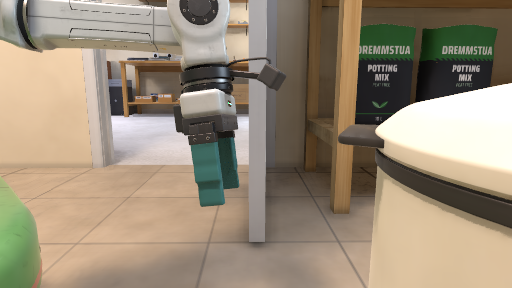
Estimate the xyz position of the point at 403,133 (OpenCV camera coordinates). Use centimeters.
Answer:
(7.4, -0.5, 15.2)

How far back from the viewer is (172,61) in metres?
4.09

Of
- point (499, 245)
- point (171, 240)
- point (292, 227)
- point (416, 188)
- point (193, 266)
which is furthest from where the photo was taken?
point (292, 227)

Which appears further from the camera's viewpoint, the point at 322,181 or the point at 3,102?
the point at 3,102

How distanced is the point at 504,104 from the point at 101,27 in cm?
44.5

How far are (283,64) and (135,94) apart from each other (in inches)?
154.03

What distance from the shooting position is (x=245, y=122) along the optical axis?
3583mm

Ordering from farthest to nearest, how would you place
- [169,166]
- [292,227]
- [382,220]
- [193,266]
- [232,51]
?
[232,51], [169,166], [292,227], [193,266], [382,220]

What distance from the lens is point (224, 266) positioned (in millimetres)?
667

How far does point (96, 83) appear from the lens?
1.44 metres

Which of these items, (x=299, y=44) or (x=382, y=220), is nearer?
(x=382, y=220)

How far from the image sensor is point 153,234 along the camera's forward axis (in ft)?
2.67

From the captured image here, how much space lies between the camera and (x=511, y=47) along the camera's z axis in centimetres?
144.0

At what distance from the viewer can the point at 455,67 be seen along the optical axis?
3.587ft

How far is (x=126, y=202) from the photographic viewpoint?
1.04 meters

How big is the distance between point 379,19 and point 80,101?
1.45 metres

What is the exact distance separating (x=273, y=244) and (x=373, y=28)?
81.3cm

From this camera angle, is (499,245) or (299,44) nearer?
(499,245)

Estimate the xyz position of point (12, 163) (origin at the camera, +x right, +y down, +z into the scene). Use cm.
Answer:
(-119.0, 9.5, 148.8)

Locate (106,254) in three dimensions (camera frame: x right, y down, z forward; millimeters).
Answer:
(-351, 259, 715)

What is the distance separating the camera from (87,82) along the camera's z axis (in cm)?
142.7

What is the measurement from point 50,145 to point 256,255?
1282mm

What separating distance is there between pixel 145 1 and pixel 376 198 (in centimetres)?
510.8
